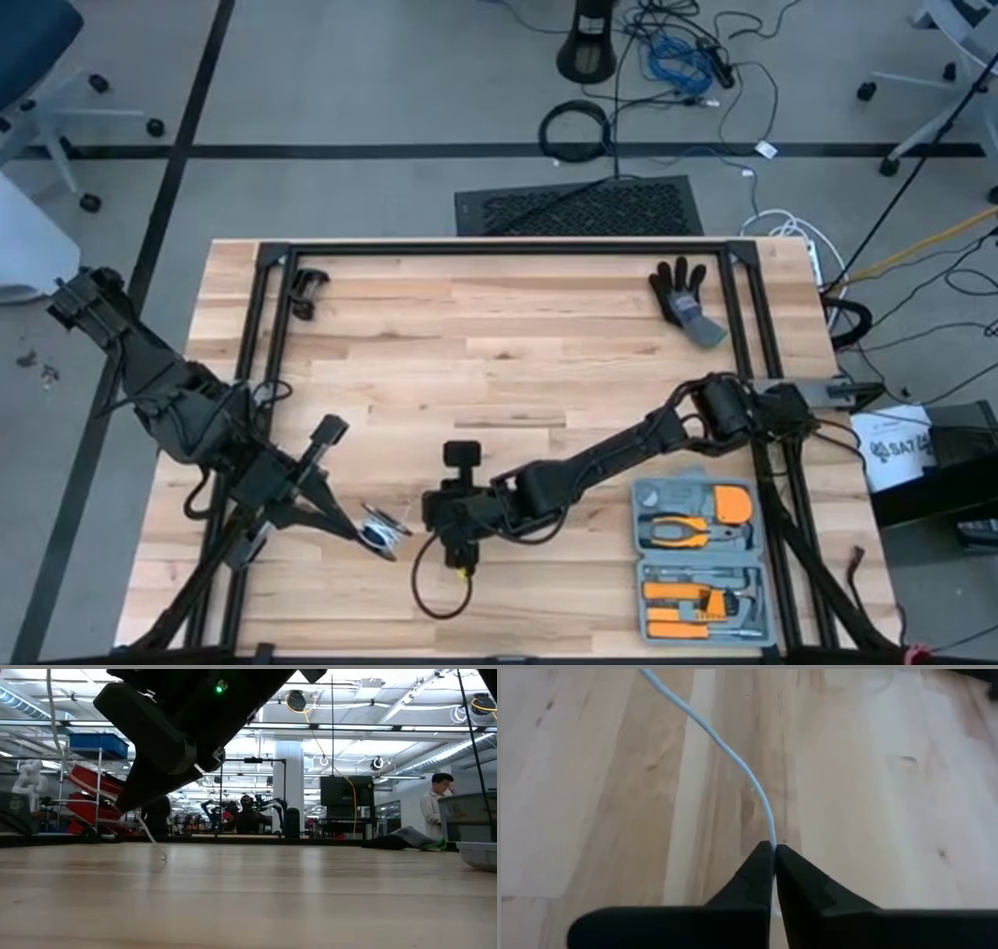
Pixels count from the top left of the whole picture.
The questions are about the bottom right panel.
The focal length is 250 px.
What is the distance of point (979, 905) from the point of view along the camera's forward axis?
0.639ft

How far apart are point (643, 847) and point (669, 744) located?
0.246ft

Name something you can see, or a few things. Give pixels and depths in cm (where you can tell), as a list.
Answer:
- thin white cord (726, 750)
- pale wooden table (873, 786): 21.5 cm

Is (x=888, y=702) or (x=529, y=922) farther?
(x=888, y=702)

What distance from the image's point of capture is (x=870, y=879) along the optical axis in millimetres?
178

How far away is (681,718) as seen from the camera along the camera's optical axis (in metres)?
0.189

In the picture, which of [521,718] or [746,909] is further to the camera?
[521,718]

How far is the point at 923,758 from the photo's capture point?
249mm

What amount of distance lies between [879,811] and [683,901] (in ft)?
0.542

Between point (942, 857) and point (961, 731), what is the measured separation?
0.177 m

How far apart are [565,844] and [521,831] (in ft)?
0.073

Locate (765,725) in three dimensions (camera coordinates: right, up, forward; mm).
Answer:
(12, 71, 209)

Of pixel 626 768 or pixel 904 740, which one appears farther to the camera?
pixel 904 740

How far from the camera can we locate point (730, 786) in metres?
0.178

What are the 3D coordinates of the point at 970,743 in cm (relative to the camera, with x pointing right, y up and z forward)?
(25.0, 7.6, 28.3)

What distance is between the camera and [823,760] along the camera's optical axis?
211 millimetres

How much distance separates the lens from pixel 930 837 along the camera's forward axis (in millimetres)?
209

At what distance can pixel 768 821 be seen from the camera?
17.0 cm
